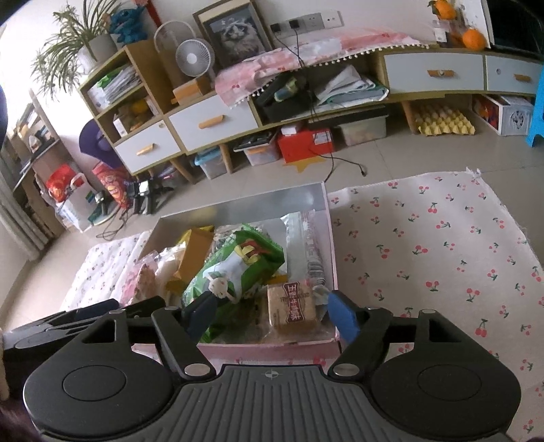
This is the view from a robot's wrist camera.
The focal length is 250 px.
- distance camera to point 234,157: 119.4 centimeters
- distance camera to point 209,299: 12.7 centimeters
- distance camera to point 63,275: 125.0 centimeters
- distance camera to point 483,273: 18.2 centimeters
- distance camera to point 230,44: 91.6 centimeters
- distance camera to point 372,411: 4.1 centimeters
